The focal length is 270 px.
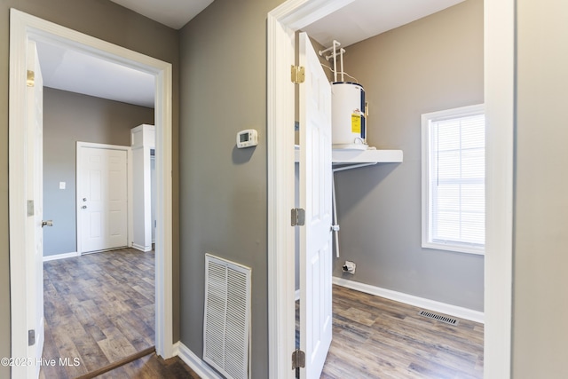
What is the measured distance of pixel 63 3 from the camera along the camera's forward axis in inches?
61.8

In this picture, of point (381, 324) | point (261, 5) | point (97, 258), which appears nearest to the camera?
point (261, 5)

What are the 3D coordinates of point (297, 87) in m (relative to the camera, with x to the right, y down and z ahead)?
(0.08, -0.56, 1.47)

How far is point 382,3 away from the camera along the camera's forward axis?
96.0 inches

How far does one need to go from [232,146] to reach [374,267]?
226cm

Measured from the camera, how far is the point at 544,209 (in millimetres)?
730

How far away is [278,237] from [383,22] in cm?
259

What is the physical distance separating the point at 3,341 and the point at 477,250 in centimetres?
335

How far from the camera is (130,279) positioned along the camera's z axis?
365 cm

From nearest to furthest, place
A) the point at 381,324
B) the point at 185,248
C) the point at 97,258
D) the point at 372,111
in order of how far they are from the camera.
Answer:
the point at 185,248
the point at 381,324
the point at 372,111
the point at 97,258

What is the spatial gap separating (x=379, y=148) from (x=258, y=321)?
2.28 metres

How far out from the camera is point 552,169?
715 mm

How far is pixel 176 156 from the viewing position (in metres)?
2.07

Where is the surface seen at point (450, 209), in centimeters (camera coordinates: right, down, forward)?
(165, 20, 268)

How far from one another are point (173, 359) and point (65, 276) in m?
2.82

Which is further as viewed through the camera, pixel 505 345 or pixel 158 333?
pixel 158 333

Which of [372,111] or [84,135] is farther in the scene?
[84,135]

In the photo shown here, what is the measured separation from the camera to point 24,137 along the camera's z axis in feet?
4.68

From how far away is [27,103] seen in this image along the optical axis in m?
1.47

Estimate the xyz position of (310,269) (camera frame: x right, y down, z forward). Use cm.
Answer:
(15, 44, 150)

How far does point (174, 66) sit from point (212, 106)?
61cm

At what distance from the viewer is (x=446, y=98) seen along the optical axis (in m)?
2.56

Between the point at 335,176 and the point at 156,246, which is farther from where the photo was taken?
the point at 335,176
